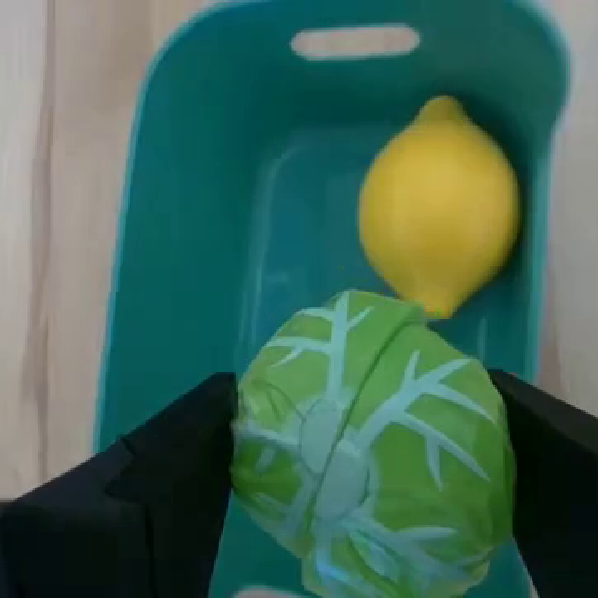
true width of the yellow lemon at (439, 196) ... 4.4 centimetres.
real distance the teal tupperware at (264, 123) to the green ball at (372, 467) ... 13.1 centimetres.
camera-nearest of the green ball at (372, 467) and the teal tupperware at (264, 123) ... The green ball.
